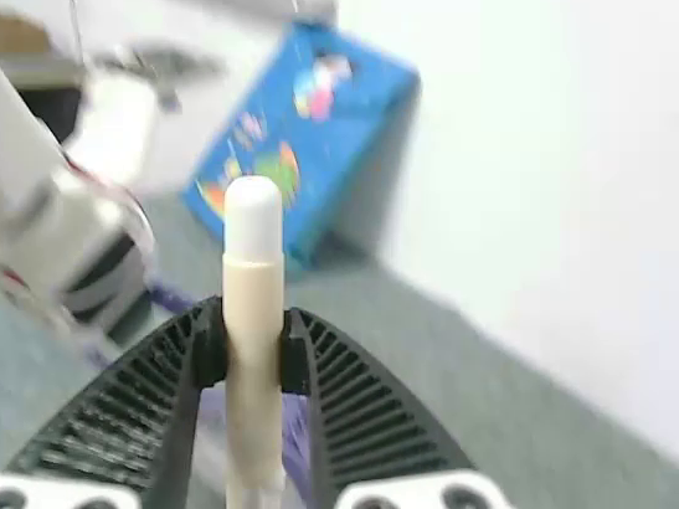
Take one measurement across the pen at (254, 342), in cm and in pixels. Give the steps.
Physical size ≈ 1.2 cm
Edges: (227, 342), (278, 342)
Size in pixels = 278 − 227 = 51 px
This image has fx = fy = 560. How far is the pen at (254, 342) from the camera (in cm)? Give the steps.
Distance = focal length × physical size / size in pixels = 560 × 1.2 / 51 = 13.2 cm
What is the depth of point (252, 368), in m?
0.13
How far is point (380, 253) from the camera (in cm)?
65.5
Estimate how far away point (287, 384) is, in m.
0.13
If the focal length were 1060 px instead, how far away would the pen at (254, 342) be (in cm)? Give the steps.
Distance = focal length × physical size / size in pixels = 1060 × 1.2 / 51 = 24.9 cm
